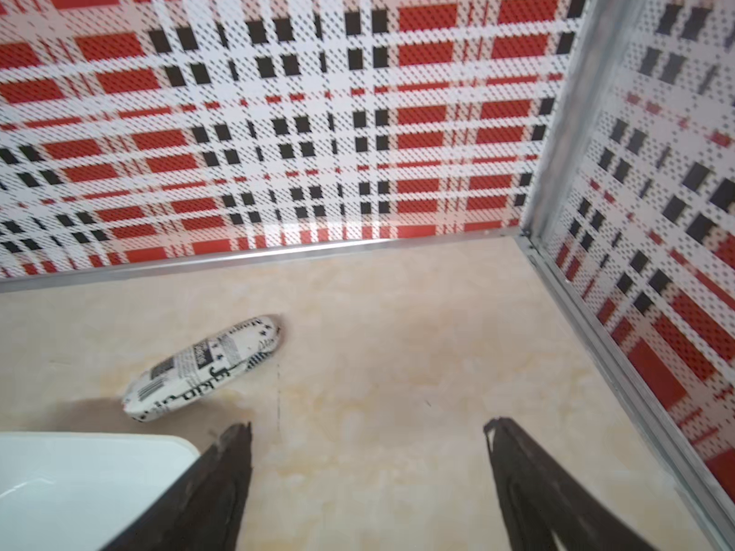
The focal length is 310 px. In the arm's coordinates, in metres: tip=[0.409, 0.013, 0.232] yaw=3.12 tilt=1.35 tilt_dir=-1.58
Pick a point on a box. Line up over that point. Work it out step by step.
Box: at (62, 496)
Where the gripper would land: below the image
Gap right in the image ≈ -0.297 m
Gap up in the image ≈ 0.054 m
Image right, in the arm's axes = (cos(yaw), sin(yaw)) = (cos(3.12), sin(3.12)) = (-1.000, 0.022)
Image up, in the arm's axes = (-sin(yaw), cos(yaw)) = (-0.022, -1.000)
Move = gap right × image right + gap up × image up = -0.297 × (-1.000, 0.022) + 0.054 × (-0.022, -1.000) = (0.296, -0.061) m
New position = tip + move = (0.409, 0.013) + (0.296, -0.061) = (0.705, -0.048) m
Length of the move = √(0.296² + (-0.061)²) = 0.302 m
Lined up before the move (within 0.02 m)? 0.302 ≥ 0.02, so no
